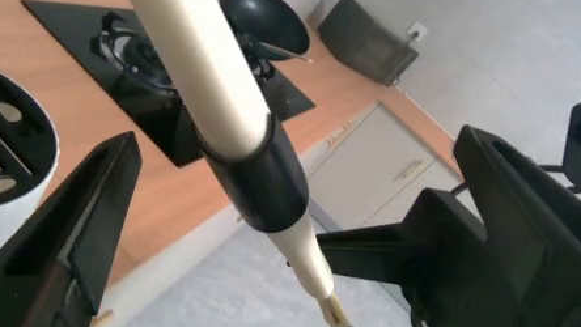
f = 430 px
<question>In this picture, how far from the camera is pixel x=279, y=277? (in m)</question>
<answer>1.91</answer>
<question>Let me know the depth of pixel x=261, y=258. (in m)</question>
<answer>1.90</answer>
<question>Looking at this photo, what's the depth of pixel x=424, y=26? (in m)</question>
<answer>1.74</answer>
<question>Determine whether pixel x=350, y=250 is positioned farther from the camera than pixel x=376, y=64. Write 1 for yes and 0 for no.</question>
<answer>0</answer>
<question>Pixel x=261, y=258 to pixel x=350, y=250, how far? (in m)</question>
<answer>1.75</answer>
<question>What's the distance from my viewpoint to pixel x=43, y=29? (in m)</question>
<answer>0.68</answer>
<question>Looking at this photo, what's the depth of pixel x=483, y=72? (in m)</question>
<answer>1.69</answer>
